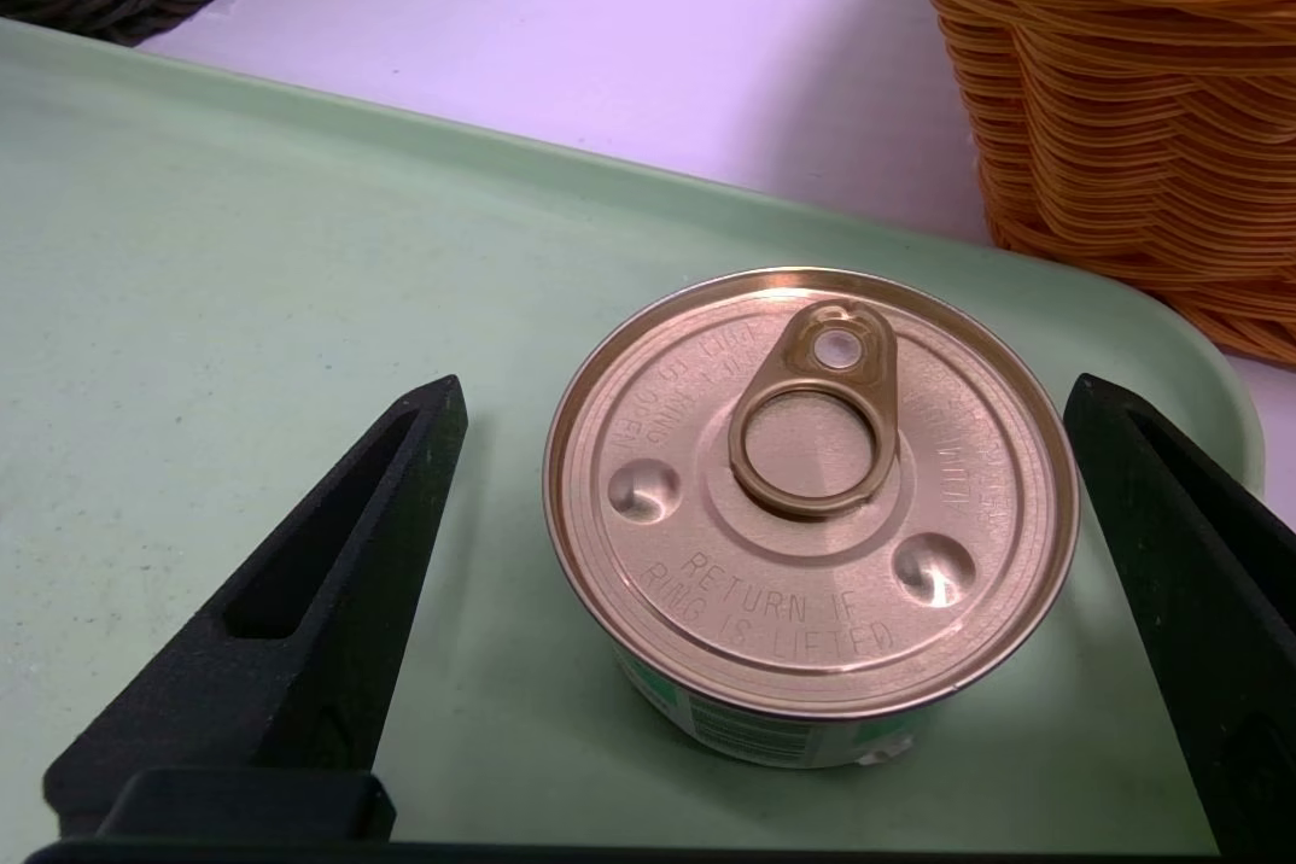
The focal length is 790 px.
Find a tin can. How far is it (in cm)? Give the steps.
Location: (815, 488)
Edges: (638, 314), (971, 682)
Apparent span = sqrt((971 - 638)**2 + (682 - 314)**2) = 496 px
True span ~ 6.1 cm
Distance from the camera = focal length * true span / apparent span = 790 * 6.1 / 496 = 9.7 cm
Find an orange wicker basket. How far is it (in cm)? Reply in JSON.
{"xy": [1216, 132], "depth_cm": 11.8}
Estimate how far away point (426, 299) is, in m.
0.177
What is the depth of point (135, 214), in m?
0.193
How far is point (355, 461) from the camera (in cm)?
10.5
